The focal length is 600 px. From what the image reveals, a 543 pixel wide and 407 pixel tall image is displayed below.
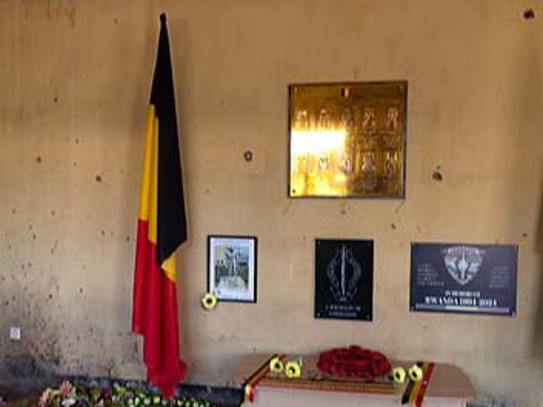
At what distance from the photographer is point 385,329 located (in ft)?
11.5

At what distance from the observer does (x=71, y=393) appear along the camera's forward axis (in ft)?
11.7

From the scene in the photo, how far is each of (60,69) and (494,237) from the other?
9.16ft

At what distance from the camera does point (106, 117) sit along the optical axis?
12.2 ft

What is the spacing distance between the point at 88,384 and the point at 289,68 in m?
2.36

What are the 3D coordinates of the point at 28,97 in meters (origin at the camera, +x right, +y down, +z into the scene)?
(-1.57, -0.69, 3.78)

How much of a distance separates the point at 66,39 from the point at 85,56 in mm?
164

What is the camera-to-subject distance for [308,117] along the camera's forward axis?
351 centimetres

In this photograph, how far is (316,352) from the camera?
140 inches

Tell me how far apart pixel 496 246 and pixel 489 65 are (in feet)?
3.26

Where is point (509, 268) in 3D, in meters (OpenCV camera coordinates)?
(1.30, 0.36, 3.39)

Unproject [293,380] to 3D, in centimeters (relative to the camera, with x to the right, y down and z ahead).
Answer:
(11, 92, 311)

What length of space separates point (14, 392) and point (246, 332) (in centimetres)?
158

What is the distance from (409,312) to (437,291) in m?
0.20

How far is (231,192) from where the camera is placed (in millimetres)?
3614

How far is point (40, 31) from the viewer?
3.76 meters

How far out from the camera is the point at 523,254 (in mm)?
3390

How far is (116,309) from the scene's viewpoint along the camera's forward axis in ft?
12.3
